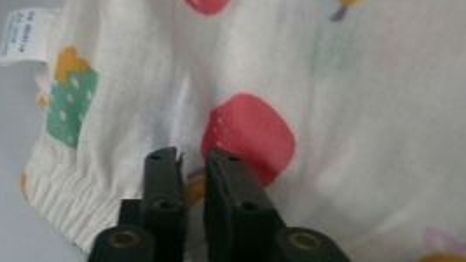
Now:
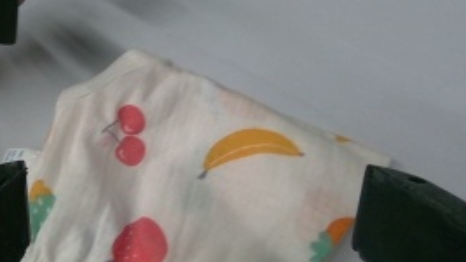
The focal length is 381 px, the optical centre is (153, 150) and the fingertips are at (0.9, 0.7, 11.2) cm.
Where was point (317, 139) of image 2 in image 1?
out of view
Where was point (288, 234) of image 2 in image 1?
out of view
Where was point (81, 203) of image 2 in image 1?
[142, 78]
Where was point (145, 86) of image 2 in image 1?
out of view
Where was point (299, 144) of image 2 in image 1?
out of view
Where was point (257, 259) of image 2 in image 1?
out of view
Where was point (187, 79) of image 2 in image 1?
out of view
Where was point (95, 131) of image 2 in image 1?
out of view
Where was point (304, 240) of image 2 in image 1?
out of view
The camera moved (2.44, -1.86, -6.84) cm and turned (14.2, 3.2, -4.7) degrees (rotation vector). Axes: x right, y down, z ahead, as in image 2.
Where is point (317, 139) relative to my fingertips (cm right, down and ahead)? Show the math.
Match in image 1: out of view, so can't triangulate
Depth ~ 17.0 cm
Right of the camera = (x - centre x) * depth / focal length = (317 - 153) * 17.0 / 381 = 7.3 cm
Down from the camera = (y - centre y) * depth / focal length = (139 - 150) * 17.0 / 381 = -0.5 cm
From the fingertips = (right, down, depth) - fingertips = (7.3, -0.5, 17.0) - (0.9, 0.7, 11.2) = (6.4, -1.2, 5.8) cm
Is that point where the fingertips would close? no
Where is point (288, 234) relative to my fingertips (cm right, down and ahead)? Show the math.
Match in image 1: out of view, so can't triangulate
Depth ~ 15.6 cm
Right of the camera = (x - centre x) * depth / focal length = (288 - 153) * 15.6 / 381 = 5.5 cm
Down from the camera = (y - centre y) * depth / focal length = (234 - 150) * 15.6 / 381 = 3.4 cm
From the fingertips = (right, down, depth) - fingertips = (5.5, 3.4, 15.6) - (0.9, 0.7, 11.2) = (4.6, 2.7, 4.4) cm
Is that point where the fingertips would close? no
